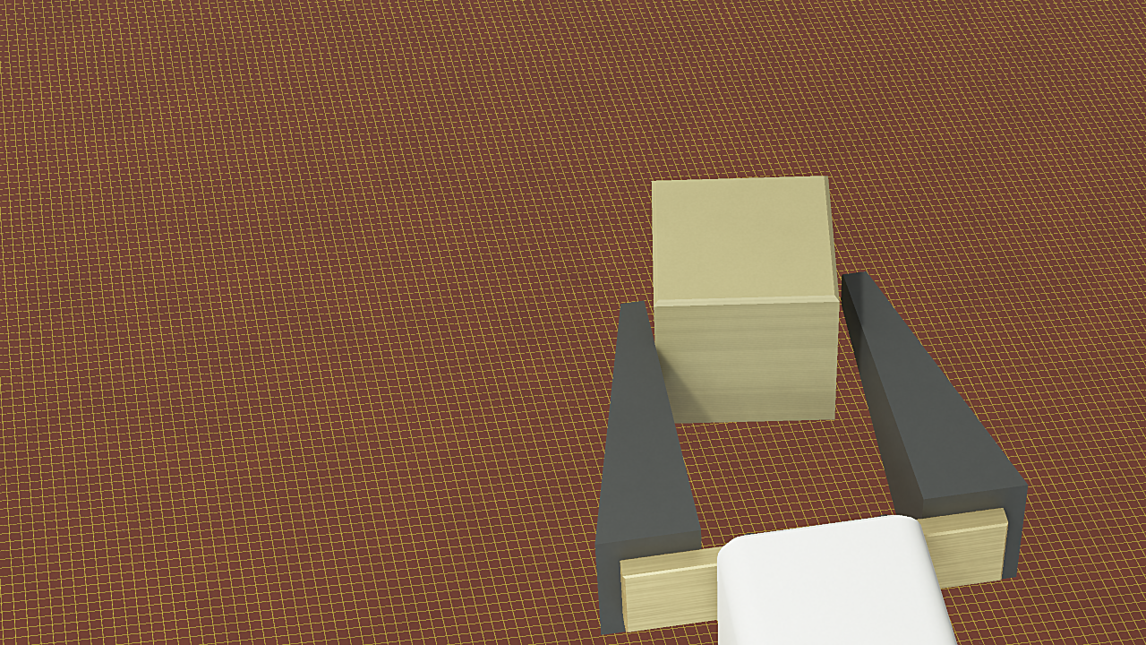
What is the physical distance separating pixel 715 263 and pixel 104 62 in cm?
178.2

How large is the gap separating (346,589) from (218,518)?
125 millimetres

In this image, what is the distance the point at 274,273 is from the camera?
7.048 ft

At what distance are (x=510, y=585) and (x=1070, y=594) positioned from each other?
44.0 cm

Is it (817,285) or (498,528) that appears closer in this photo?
(817,285)

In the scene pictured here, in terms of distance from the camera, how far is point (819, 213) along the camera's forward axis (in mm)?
683

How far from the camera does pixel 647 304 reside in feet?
7.068

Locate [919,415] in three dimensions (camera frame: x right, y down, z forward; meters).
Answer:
(0.091, 0.024, 0.643)

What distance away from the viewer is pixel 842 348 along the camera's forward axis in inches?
83.81

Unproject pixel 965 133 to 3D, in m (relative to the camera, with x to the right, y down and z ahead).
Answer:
(0.381, -0.184, 2.384)

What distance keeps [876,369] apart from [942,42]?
1.888 metres

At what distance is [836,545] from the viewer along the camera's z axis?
0.601 m

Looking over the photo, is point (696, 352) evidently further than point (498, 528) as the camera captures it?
No

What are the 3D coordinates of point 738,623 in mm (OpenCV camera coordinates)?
(40, 72, 591)

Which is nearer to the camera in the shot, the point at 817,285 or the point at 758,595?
the point at 758,595

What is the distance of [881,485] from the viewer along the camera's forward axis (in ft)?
6.572

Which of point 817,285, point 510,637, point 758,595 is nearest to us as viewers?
point 758,595

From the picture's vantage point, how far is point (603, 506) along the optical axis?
62.3 cm

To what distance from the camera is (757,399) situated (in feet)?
2.259

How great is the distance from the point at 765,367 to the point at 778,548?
0.291 ft

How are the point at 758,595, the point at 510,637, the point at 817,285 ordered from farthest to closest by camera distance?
the point at 510,637
the point at 817,285
the point at 758,595

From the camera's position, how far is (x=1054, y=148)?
2376 mm

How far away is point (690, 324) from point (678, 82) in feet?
5.782
